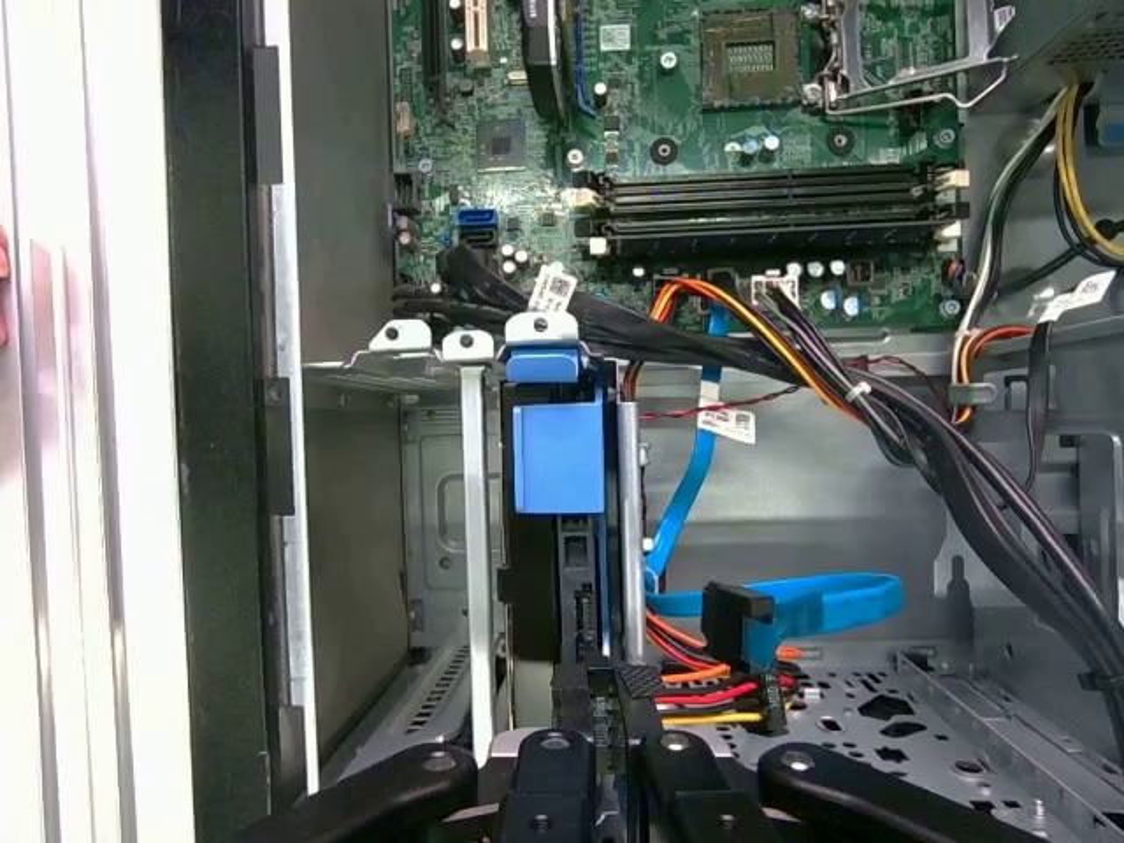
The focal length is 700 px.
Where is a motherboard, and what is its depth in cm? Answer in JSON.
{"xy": [703, 106], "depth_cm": 30.0}
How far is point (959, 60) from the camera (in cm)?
27.2
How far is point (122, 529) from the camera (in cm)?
34.2
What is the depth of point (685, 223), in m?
0.293
